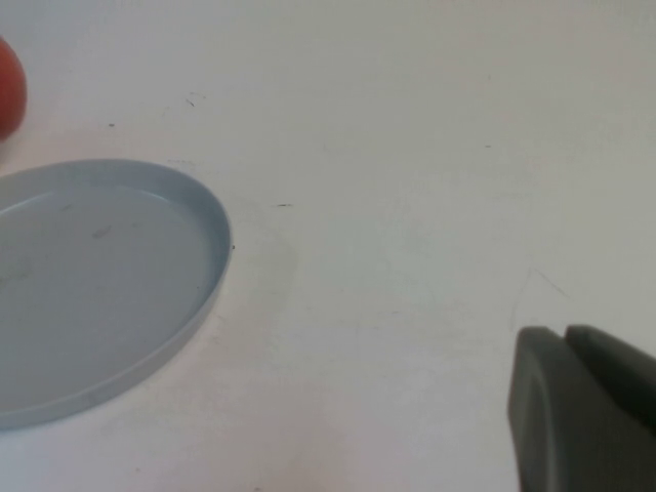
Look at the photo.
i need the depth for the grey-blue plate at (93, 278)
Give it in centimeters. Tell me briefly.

The grey-blue plate at (93, 278) is at a depth of 31.9 centimeters.

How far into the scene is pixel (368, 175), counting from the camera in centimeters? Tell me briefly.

Looking through the camera, pixel (368, 175) is about 38.7 centimeters away.

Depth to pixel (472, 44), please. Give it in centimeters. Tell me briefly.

Along the camera's viewing axis, pixel (472, 44) is 52.6 centimeters out.

